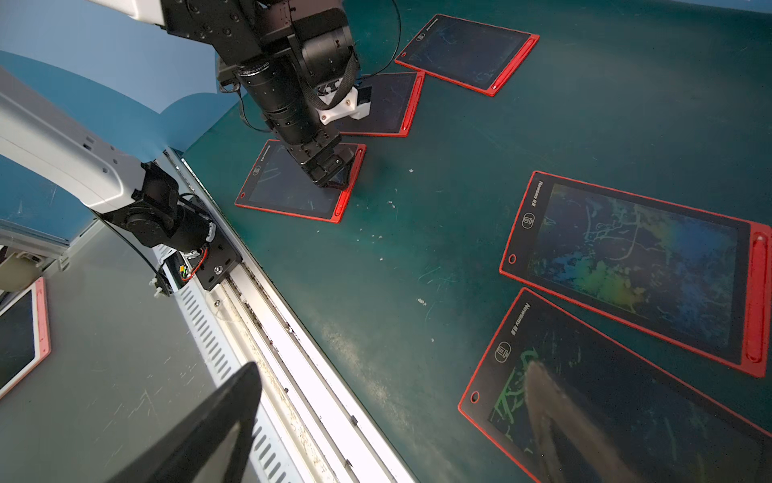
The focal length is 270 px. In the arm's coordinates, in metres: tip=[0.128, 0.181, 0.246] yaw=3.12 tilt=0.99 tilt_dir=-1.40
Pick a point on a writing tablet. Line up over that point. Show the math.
Writing tablet: at (668, 267)
Where the gripper would land: (445, 383)
Offset right in the image ≈ 0.242 m
Offset up in the image ≈ 0.103 m
Image right, in the arm's axes = (cos(yaw), sin(yaw)) = (cos(3.12), sin(3.12)) = (-1.000, 0.022)
Image up, in the arm's axes = (-sin(yaw), cos(yaw)) = (-0.022, -1.000)
Move = offset right × image right + offset up × image up = 0.242 × (-1.000, 0.022) + 0.103 × (-0.022, -1.000) = (-0.244, -0.098) m
New position = tip + move = (0.128, 0.181) + (-0.244, -0.098) = (-0.116, 0.083) m
Distance to move = √((-0.244)² + (-0.098)²) = 0.263 m
Lined up before moving (within 0.02 m)? 0.263 ≥ 0.02, so no
